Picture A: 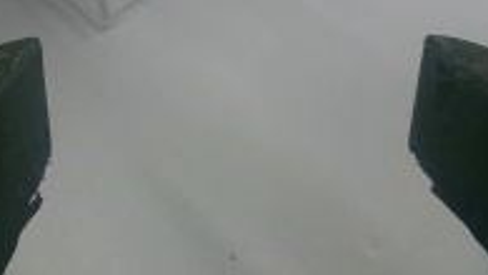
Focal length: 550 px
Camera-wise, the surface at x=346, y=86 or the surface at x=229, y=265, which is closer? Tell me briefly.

The surface at x=229, y=265.

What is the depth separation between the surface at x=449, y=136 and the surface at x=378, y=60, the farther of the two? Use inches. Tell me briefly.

About 5.0 in further away.

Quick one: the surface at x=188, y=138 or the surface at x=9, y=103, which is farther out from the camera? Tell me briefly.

The surface at x=188, y=138, I'd say.

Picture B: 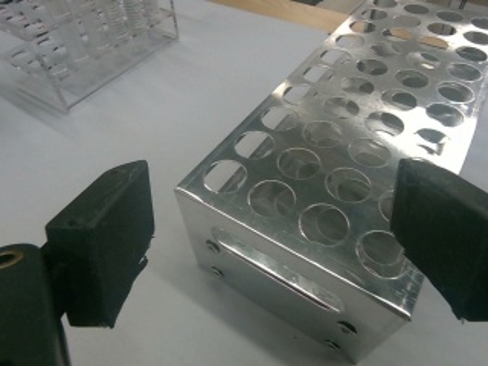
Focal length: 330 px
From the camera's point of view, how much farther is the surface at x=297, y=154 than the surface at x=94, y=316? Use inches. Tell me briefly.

About 3.2 in further away.

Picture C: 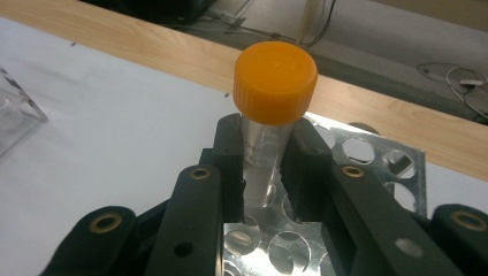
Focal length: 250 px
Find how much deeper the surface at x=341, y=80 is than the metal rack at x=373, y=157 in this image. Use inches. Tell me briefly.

by 45.8 in

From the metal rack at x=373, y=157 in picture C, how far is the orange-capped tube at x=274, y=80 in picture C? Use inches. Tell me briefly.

Just about 4.6 in.

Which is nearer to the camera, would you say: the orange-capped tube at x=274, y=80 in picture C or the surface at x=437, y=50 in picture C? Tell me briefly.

The orange-capped tube at x=274, y=80 in picture C is the nearer one.

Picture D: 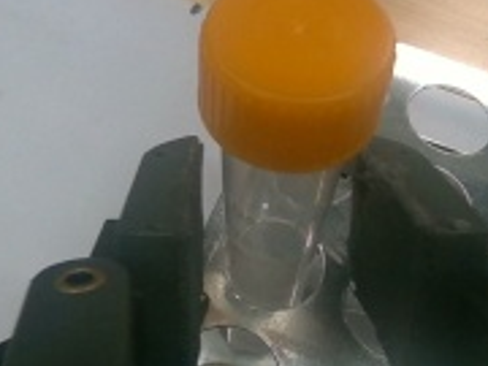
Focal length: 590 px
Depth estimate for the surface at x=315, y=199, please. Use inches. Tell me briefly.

Close to 2.7 in.

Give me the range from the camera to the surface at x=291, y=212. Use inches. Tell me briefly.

Looks like 2.7 in.

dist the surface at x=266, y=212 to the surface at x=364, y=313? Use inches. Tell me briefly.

They're about 1.4 in apart.

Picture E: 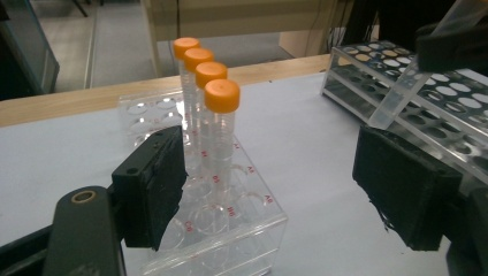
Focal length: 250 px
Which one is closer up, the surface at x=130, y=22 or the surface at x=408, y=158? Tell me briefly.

The surface at x=408, y=158 is in front.

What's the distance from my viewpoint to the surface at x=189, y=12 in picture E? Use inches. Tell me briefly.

The surface at x=189, y=12 in picture E sits about 52.7 in away.

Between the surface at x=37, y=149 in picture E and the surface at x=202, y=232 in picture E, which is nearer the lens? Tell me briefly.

Closer: the surface at x=202, y=232 in picture E

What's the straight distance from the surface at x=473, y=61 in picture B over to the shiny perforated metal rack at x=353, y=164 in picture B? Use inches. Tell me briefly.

About 4.7 in apart.

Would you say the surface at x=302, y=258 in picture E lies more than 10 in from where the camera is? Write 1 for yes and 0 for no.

0

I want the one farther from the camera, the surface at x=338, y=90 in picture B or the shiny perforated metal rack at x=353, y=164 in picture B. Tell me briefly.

The surface at x=338, y=90 in picture B sits farther back.

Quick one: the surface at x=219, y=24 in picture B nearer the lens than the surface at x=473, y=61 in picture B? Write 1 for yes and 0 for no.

0

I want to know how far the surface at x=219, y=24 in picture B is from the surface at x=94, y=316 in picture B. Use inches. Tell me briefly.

Roughly 15.3 in.

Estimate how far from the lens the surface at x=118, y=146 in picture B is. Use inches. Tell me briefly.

Maybe 10.5 in.

